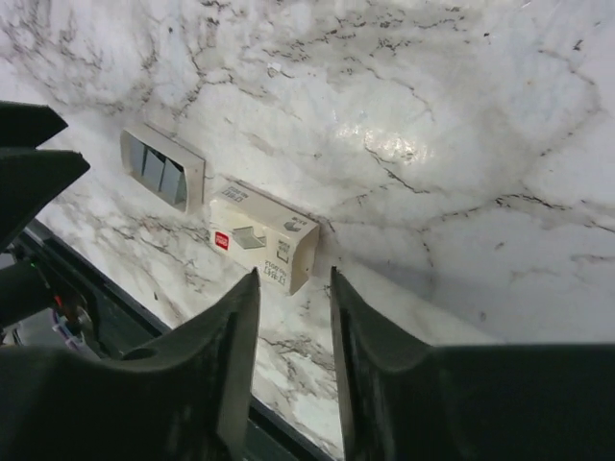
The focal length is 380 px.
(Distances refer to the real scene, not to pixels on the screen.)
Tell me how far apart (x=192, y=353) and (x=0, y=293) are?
17.49 inches

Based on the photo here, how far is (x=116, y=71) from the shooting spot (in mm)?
216

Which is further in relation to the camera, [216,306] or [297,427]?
[297,427]

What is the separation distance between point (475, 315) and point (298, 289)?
3.02 inches

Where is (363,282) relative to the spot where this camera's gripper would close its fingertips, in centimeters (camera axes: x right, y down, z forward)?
(3.0, 0.2, 1.6)

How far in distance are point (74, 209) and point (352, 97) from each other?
303 mm

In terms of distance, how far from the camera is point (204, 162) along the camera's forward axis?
19.9 cm

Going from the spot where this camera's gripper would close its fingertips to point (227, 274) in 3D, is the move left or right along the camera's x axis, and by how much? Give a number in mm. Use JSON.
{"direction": "left", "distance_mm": 44}

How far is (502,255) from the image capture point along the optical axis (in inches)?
4.92

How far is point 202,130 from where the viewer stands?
19.1 cm

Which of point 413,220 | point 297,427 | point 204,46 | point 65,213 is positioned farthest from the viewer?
point 65,213

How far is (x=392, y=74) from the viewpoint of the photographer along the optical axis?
0.124 m

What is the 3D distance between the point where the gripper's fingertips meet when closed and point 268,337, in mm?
90

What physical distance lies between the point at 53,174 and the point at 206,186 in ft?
0.233

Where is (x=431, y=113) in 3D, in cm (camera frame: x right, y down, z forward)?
(3.9, -3.8, 12.1)

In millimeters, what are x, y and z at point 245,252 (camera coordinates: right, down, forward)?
(-31, 9, 181)

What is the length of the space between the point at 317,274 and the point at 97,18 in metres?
0.187

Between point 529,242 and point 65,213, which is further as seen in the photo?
point 65,213

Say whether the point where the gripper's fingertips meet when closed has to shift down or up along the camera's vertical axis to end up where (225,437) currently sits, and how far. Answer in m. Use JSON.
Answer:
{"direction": "down", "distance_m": 0.032}

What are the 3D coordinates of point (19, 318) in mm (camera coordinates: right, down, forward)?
(-325, 96, 418)

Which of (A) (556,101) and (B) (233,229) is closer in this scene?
(A) (556,101)

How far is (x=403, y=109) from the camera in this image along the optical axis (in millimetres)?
126

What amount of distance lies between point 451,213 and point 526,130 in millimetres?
35

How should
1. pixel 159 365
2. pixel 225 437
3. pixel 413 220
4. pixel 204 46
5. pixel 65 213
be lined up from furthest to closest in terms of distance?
pixel 65 213
pixel 204 46
pixel 413 220
pixel 225 437
pixel 159 365

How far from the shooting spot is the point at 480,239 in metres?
0.127

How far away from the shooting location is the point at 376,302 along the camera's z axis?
0.165 meters

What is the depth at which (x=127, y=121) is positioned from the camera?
0.229 metres
